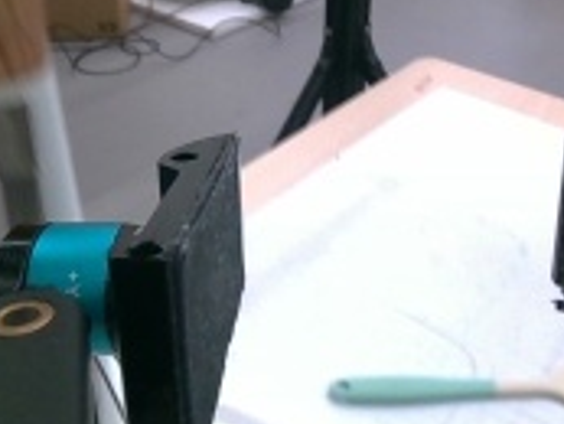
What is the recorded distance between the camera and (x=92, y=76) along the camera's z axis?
2167 millimetres

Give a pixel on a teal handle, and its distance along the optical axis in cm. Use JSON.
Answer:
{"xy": [474, 389], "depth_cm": 44.4}

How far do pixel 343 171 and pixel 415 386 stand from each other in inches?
9.80

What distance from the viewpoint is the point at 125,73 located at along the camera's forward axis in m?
2.195

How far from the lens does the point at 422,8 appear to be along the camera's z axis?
265.3 cm

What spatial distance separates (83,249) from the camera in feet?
0.268

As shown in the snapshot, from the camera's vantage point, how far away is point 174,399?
0.253 feet

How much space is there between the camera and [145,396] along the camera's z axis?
77 mm

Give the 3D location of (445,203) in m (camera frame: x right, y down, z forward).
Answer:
(0.142, -0.007, 0.606)

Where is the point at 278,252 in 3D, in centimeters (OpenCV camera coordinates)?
(-0.1, 3.1, 55.8)

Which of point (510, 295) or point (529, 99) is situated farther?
point (529, 99)

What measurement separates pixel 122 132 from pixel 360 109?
4.162ft

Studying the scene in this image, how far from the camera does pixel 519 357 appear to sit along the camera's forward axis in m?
0.471

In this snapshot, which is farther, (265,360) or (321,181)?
(321,181)

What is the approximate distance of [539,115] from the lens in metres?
0.742

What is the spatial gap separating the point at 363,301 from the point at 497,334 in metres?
0.096

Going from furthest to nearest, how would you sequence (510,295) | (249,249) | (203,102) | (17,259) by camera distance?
(203,102)
(249,249)
(510,295)
(17,259)

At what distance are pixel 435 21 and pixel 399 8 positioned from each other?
6.72 inches
